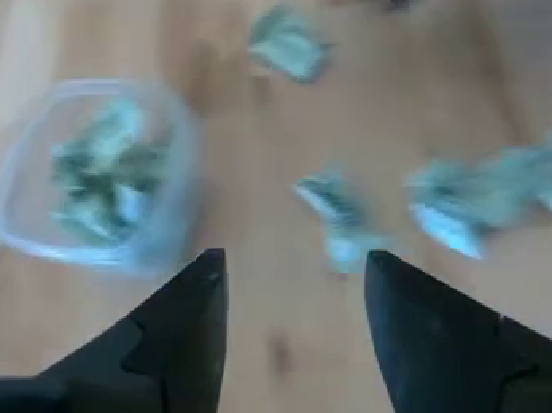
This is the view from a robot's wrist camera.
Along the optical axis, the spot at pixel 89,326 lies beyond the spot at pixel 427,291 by 15.6cm.
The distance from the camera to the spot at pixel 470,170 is 24.0cm.
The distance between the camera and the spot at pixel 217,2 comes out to 32.5cm.
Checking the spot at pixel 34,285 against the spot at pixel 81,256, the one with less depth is the spot at pixel 81,256.
